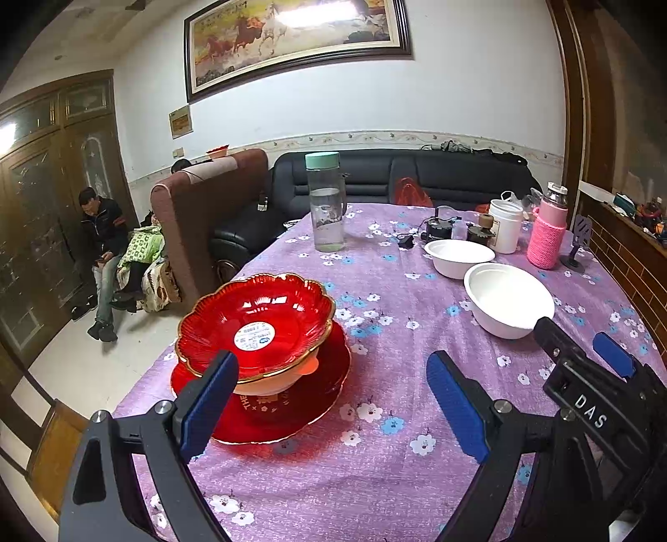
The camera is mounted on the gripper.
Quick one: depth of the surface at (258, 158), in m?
Around 1.7m.

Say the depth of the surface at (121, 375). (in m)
Around 1.1m.

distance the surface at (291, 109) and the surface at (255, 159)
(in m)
Around 0.5m.

